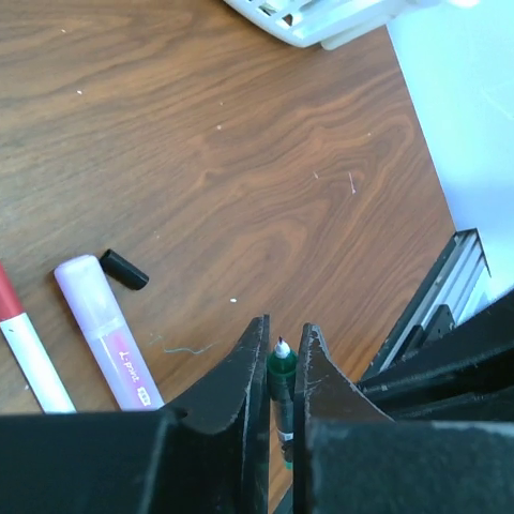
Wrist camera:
Query: Does the small black cap @ x=116, y=267 fall inside the left half of the frame?
Result: yes
Query: Would the small black cap @ x=116, y=267 survive a crop that discards everything to the right of the gripper?
Result: yes
